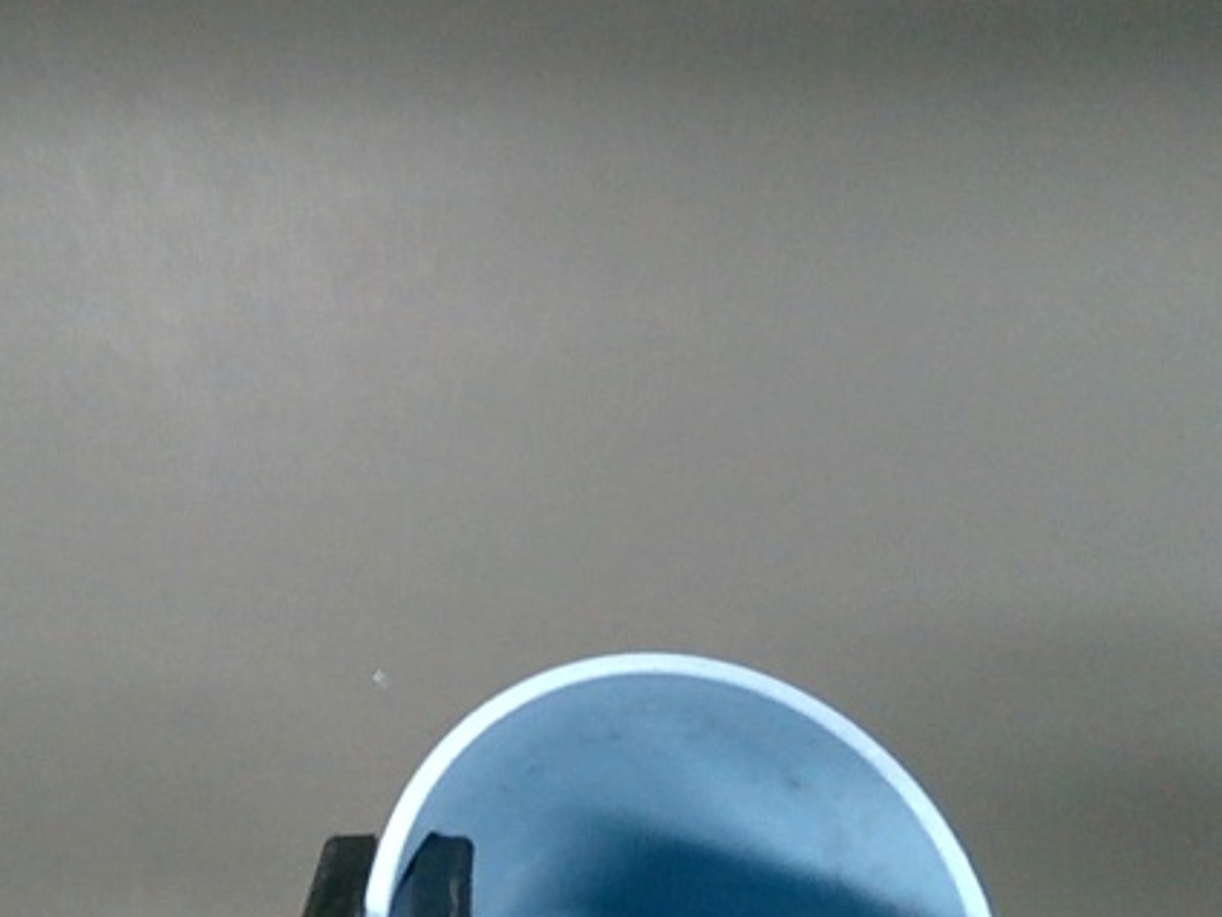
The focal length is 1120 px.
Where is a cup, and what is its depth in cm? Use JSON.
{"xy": [696, 892], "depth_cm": 19.6}
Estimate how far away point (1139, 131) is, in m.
0.47
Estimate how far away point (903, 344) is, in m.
0.49
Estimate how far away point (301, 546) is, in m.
0.54
